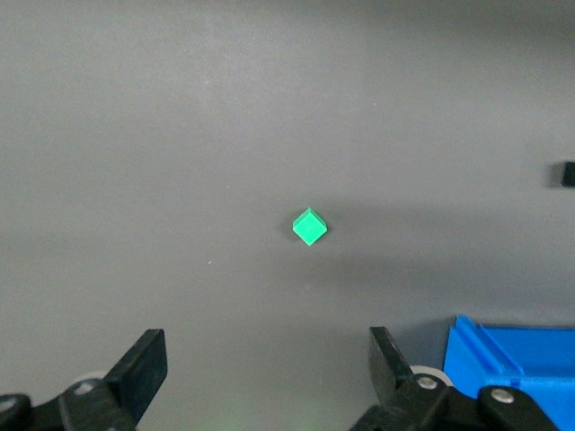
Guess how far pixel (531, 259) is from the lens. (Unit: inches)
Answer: 21.1 inches.
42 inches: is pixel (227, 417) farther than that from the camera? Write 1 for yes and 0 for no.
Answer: 0
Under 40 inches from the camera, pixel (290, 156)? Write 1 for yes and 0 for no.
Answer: 1
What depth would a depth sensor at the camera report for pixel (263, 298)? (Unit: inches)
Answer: 22.3 inches.
